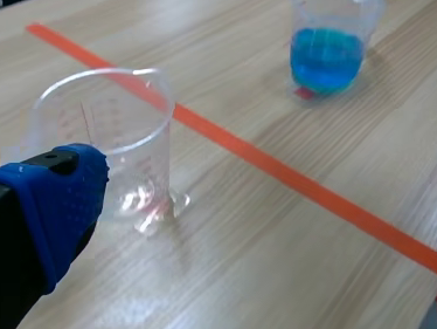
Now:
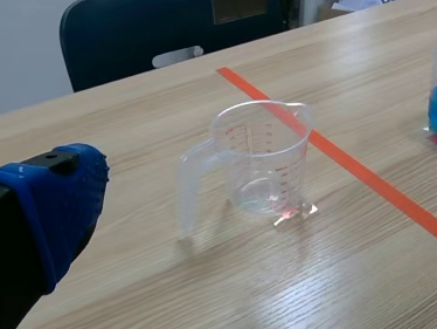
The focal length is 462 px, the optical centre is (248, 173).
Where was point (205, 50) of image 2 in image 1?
[5, 1]
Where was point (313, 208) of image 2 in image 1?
[187, 200]
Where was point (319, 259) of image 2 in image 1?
[207, 266]
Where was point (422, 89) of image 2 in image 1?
[275, 37]
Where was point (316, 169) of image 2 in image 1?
[178, 147]
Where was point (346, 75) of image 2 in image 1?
[190, 25]
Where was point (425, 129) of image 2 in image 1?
[290, 83]
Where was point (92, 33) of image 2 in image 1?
out of view
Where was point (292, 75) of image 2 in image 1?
[126, 29]
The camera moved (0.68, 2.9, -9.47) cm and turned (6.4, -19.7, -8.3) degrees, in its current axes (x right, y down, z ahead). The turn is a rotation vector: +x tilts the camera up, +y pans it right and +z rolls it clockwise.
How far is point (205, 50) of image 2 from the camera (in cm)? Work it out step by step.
In image 1: (5, 1)
Lens distortion: small
Without the rotation = (5, 1) rotated by (-6.4, 19.7, 8.3) degrees = (207, 53)
Disparity in y = 53 − 50 = 3 px, too small to triangulate
Estimated depth ≈ 95.9 cm
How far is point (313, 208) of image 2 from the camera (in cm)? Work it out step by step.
In image 1: (187, 200)
Lens distortion: small
Without the rotation = (187, 200) rotated by (-6.4, 19.7, 8.3) degrees = (340, 256)
Disparity in y = 256 − 208 = 48 px
Pixels from centre = 256 − 173 = 83 px
Depth = (focal length × move down − pixels from centre × move ahead) / disparity = (462 × 2.9 − 83 × (-9.47)) / 48 = (1339.8 − (-786.01)) / 48 = 2125.81 / 48 = 44.3 cm
